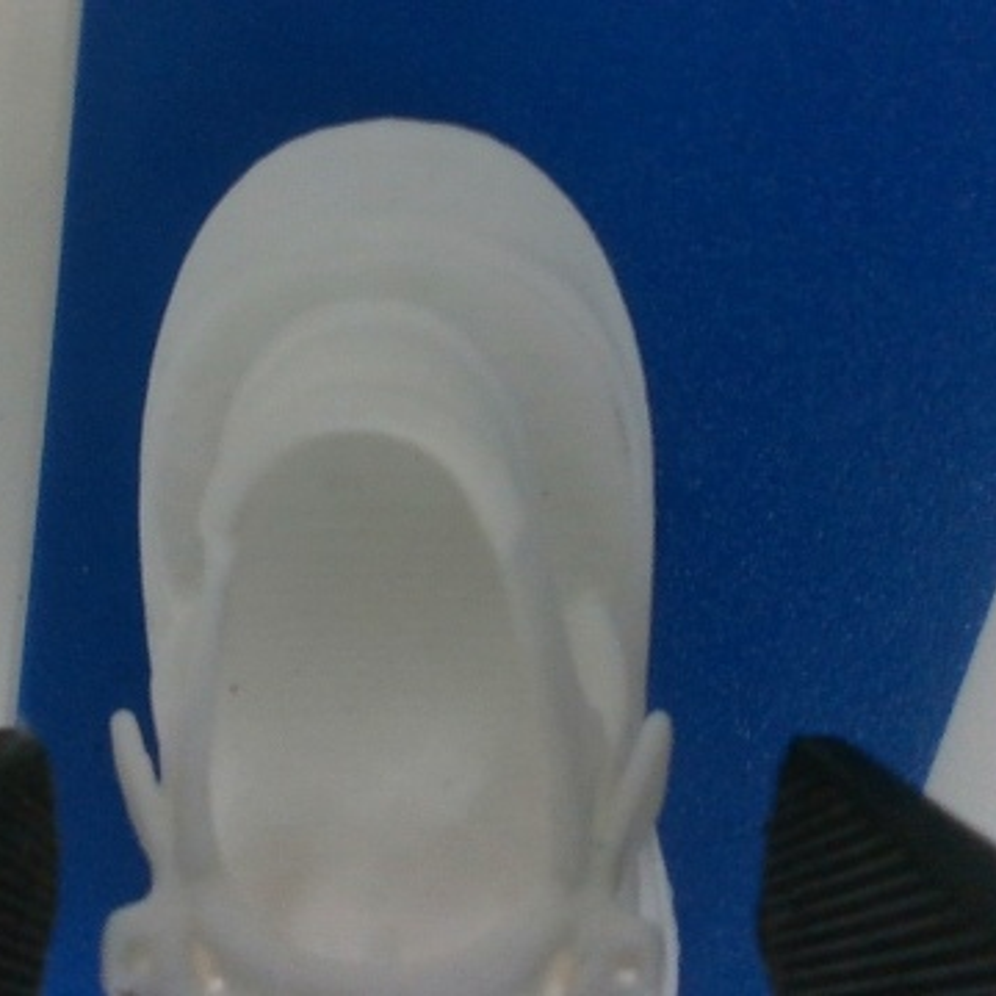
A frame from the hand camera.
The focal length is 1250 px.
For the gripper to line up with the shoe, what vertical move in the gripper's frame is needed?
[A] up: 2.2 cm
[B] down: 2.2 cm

[A] up: 2.2 cm

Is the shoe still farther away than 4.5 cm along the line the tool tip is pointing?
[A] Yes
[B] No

[B] No

